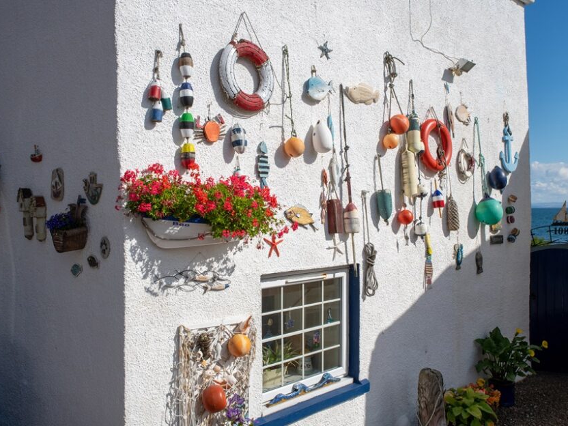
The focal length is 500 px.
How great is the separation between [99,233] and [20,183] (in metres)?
1.49

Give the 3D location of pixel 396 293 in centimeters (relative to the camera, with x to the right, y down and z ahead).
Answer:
(123, 88, 542)

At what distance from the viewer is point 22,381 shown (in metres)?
4.59

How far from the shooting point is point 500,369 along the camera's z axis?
642 centimetres

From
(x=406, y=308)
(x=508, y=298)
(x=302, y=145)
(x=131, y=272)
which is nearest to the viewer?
(x=131, y=272)

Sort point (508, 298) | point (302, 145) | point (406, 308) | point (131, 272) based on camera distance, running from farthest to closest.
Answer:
point (508, 298)
point (406, 308)
point (302, 145)
point (131, 272)

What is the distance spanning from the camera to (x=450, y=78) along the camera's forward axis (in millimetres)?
6277

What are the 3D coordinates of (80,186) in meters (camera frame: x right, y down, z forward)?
(-1.58, -0.20, 3.89)

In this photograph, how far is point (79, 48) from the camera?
3.91 meters

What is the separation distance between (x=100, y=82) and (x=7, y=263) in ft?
7.37

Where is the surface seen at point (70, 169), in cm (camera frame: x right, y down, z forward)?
(-171, -35, 401)

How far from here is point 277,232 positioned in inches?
170

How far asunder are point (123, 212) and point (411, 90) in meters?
3.70

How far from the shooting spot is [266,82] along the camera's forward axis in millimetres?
4238

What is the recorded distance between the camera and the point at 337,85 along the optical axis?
4900 millimetres

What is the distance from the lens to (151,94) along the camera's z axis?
3.57 metres

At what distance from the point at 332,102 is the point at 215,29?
138 cm

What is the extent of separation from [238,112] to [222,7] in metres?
0.84

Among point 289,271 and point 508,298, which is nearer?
point 289,271

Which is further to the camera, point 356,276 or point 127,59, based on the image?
point 356,276

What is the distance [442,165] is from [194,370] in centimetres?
382

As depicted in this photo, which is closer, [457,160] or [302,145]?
[302,145]

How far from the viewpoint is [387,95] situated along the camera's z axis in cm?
542
